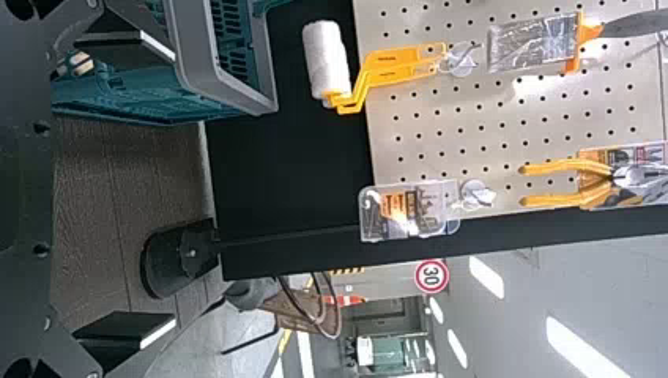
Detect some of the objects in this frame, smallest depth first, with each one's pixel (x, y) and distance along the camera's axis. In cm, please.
1. teal plastic basket: [153, 96], 30.5 cm
2. white paint roller: [323, 46], 37.5 cm
3. yellow handled pliers: [619, 185], 40.1 cm
4. clear plastic tool package: [421, 208], 40.4 cm
5. beige pegboard: [482, 125], 47.5 cm
6. round speed limit sign: [430, 276], 462.2 cm

